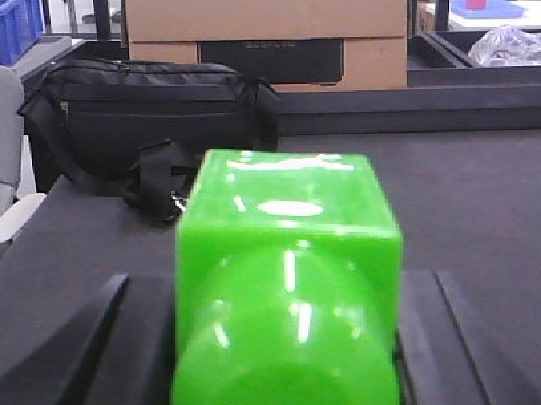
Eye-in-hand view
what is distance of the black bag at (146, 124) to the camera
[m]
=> It's about 0.898 meters away.
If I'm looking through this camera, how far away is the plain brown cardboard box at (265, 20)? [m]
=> Close to 1.007 meters.
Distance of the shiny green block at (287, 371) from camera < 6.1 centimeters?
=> No
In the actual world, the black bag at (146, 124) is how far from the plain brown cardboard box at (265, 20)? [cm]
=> roughly 26.5 centimeters
